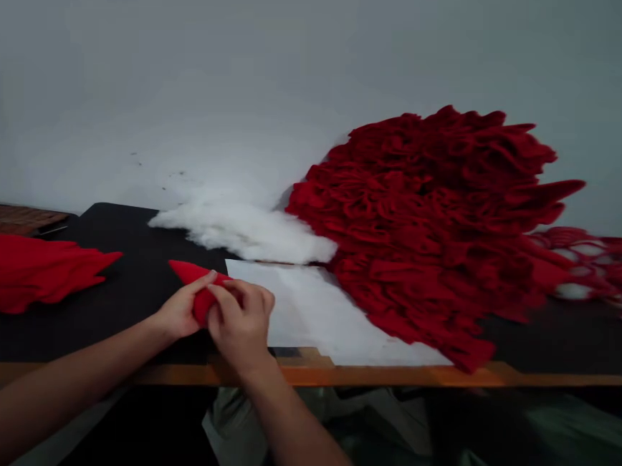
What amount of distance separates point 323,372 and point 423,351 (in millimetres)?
240

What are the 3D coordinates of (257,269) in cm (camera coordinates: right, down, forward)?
(-11.8, 11.6, 54.4)

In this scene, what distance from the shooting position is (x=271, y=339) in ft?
1.214

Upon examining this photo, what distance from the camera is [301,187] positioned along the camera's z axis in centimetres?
70.7

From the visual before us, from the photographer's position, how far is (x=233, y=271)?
49.3cm

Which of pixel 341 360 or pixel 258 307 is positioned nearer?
pixel 258 307

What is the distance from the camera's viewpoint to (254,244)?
21.42 inches

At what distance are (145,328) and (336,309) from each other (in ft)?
1.300

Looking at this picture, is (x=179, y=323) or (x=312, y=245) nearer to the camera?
(x=179, y=323)

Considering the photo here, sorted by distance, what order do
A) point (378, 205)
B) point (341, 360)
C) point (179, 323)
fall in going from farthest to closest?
1. point (378, 205)
2. point (341, 360)
3. point (179, 323)

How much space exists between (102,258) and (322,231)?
0.501m

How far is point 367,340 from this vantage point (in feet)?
1.587

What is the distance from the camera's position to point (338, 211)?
1.980 ft

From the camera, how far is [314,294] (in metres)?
0.548

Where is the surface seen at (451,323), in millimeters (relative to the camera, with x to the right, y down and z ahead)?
(238, 231, 576)

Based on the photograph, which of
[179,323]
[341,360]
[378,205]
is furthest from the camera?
[378,205]

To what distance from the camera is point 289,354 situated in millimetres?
365

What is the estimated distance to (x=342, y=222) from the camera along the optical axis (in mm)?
597

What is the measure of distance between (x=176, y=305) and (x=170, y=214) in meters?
0.364

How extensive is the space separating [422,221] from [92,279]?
0.596 metres

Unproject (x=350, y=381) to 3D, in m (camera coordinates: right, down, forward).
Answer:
(0.053, 0.288, 0.376)

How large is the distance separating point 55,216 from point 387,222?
73.2 cm
